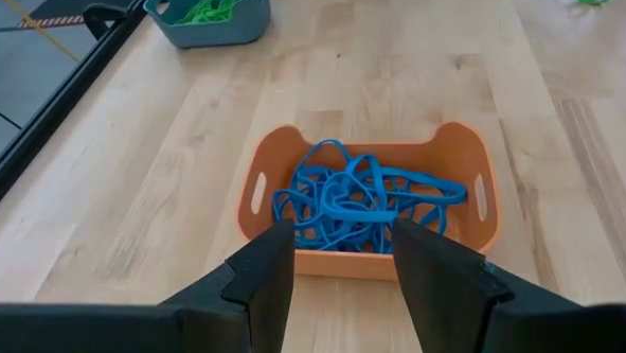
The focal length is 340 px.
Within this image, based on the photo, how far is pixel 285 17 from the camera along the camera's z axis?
1.555 ft

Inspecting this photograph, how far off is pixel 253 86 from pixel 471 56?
0.237 metres

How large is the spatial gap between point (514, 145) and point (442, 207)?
0.320 ft

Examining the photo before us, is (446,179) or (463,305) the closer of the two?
(463,305)

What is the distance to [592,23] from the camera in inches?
13.98

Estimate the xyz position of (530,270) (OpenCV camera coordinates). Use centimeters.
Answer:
(14.1, 6.1, 22.1)

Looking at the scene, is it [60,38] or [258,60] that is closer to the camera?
[258,60]

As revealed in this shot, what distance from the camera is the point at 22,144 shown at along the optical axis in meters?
0.377

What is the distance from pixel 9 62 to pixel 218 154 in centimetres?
325.4

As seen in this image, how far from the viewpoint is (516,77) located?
0.328m

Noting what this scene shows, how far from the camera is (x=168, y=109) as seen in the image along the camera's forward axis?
394 millimetres

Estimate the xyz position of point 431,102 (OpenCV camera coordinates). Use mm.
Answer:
(113, -71, 328)

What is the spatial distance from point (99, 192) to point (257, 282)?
33.4 cm

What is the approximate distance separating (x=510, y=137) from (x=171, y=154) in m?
0.316

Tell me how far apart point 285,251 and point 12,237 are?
36.1cm

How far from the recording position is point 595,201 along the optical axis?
9.48 inches

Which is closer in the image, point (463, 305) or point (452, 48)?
point (463, 305)

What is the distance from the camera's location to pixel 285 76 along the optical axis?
393 mm

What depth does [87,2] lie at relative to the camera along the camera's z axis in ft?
9.735

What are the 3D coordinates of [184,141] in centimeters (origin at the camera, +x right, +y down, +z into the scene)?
(-13.3, -3.6, 35.6)

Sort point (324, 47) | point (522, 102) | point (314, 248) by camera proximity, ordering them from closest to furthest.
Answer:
point (314, 248) → point (522, 102) → point (324, 47)

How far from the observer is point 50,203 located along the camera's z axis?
0.336 meters

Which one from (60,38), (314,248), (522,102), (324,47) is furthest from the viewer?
(60,38)
